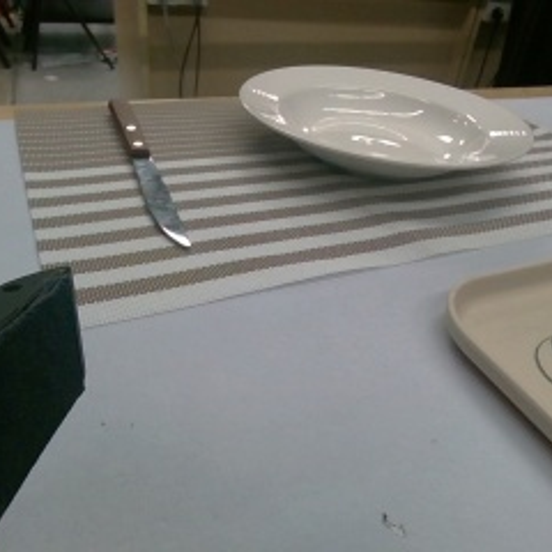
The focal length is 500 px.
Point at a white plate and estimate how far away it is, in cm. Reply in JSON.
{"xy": [394, 125], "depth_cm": 41.3}
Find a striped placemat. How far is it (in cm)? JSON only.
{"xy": [293, 221], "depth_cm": 28.6}
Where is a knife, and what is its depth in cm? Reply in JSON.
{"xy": [159, 205], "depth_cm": 27.9}
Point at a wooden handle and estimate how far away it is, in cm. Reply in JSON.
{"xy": [125, 120], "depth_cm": 36.0}
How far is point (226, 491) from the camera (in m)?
0.152
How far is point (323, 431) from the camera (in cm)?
17.2
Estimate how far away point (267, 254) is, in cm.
25.5
